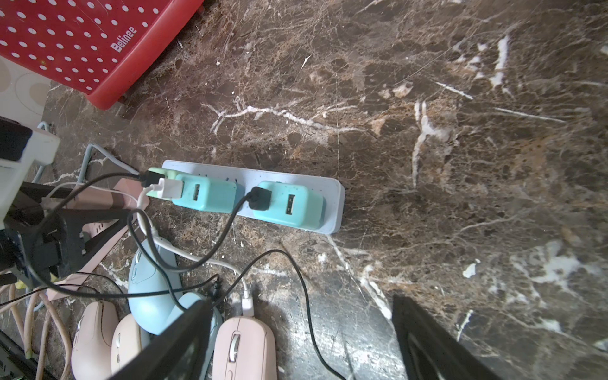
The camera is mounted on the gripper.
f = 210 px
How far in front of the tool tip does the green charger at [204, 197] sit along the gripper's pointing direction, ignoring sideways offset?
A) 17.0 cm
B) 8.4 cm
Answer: B) 8.4 cm
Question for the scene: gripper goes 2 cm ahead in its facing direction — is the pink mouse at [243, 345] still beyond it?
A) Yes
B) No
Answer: A) Yes
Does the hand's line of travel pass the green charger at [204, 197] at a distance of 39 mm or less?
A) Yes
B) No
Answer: B) No
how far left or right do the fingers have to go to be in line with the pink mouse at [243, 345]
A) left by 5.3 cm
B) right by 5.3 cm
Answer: A) left by 5.3 cm
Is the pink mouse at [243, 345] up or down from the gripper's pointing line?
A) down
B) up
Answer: A) down
